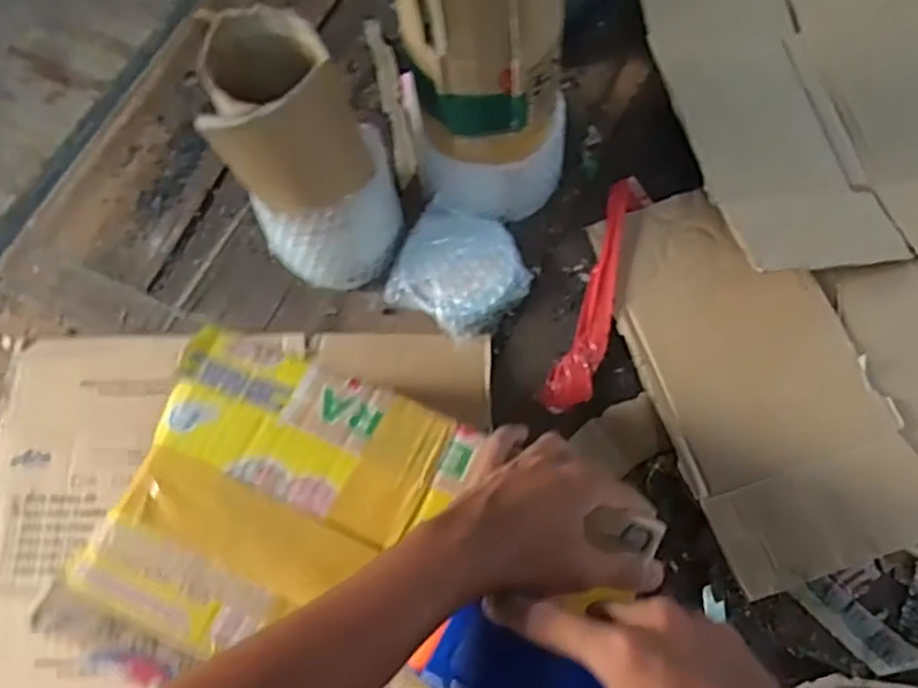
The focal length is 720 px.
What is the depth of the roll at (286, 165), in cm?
60.4
